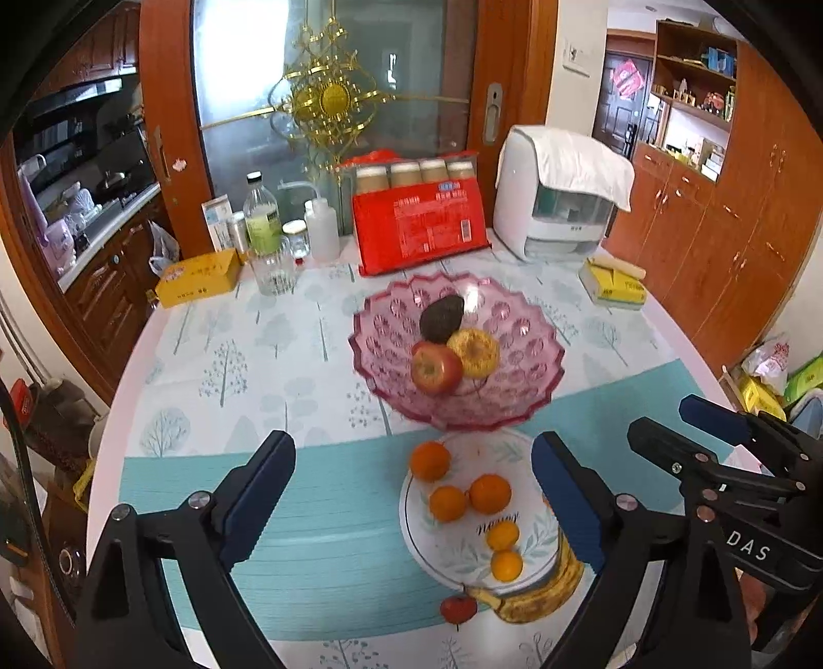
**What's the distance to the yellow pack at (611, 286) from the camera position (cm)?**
That's 53.1 centimetres.

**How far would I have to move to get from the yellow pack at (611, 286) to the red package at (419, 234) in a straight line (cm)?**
I get 39.6 centimetres.

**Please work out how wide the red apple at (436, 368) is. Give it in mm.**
64 millimetres wide.

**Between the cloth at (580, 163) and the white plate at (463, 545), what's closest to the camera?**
the white plate

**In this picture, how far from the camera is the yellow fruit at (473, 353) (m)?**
Estimated at 0.396 metres.

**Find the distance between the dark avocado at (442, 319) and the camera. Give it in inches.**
About 16.5 inches from the camera.

